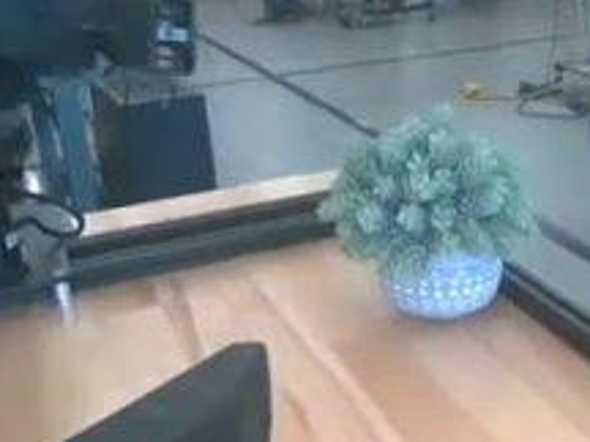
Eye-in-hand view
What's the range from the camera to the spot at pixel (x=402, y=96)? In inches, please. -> ~167.5 inches.
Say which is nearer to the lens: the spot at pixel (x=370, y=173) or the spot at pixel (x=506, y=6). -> The spot at pixel (x=370, y=173).
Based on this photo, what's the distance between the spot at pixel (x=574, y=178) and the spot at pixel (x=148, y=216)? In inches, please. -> ~110.8 inches.
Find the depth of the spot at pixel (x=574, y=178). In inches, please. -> ~134.2 inches.
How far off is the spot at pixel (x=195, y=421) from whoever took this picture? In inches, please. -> ~3.2 inches.
